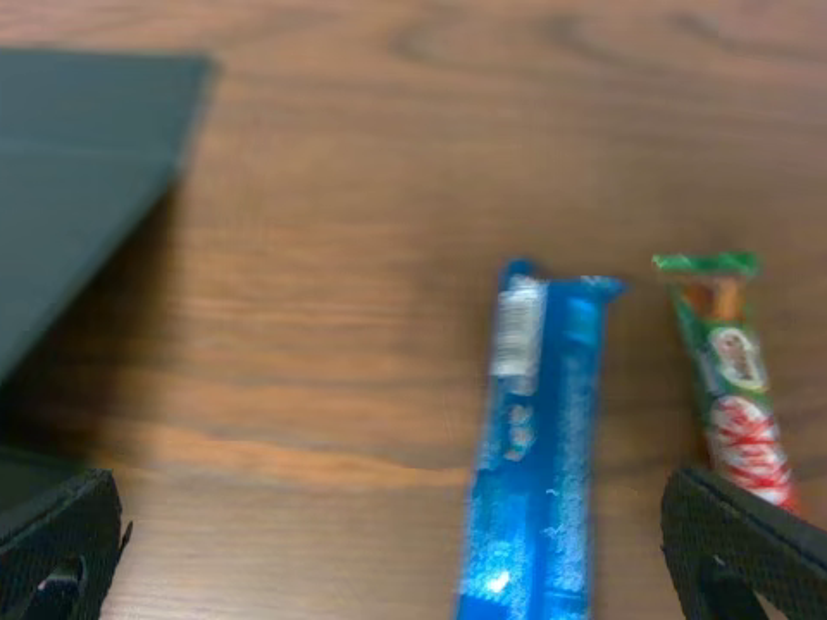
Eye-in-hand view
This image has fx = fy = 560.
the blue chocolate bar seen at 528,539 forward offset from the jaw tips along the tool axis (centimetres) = 8.6
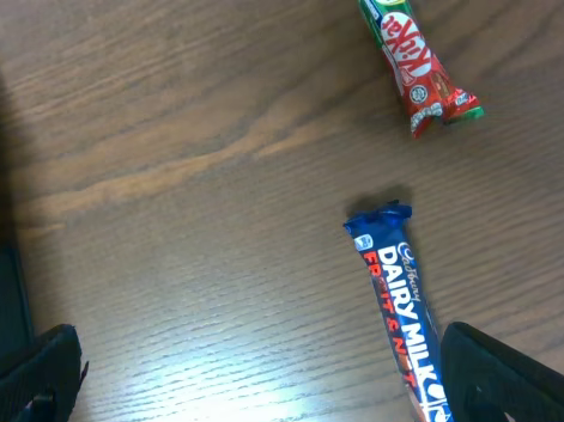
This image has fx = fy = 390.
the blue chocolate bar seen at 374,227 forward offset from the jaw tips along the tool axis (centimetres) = 12.0
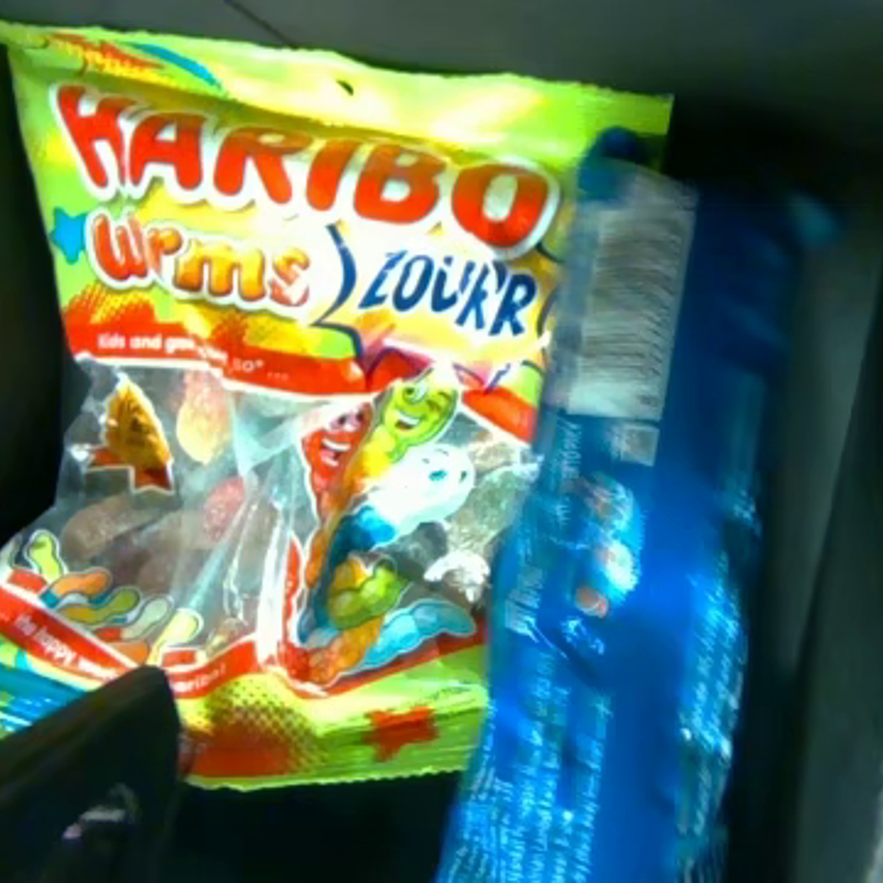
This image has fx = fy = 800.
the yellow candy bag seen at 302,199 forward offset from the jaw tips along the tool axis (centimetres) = 8.7
